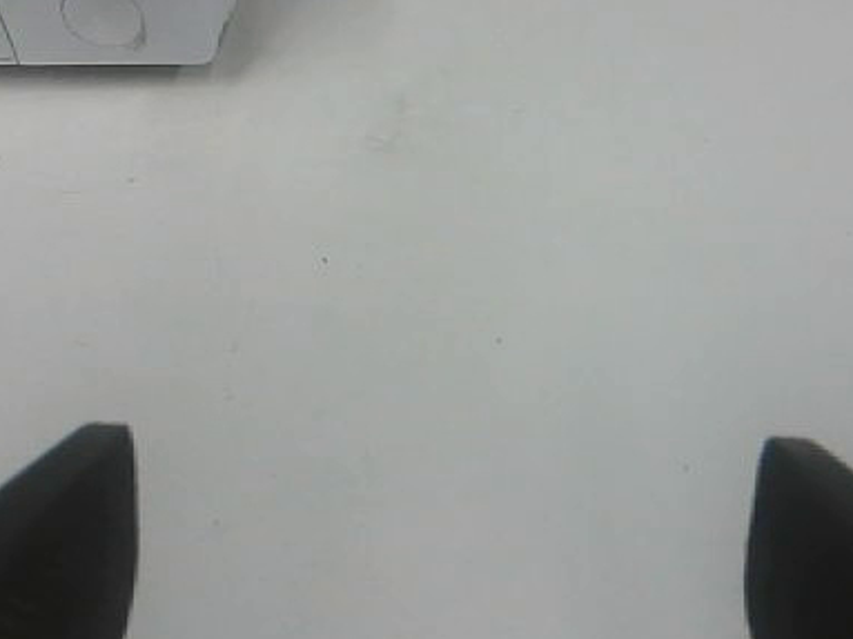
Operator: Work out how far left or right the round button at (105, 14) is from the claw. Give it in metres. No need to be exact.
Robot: 0.15 metres left
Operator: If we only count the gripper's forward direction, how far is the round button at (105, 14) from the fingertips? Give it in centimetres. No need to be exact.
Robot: 39 centimetres
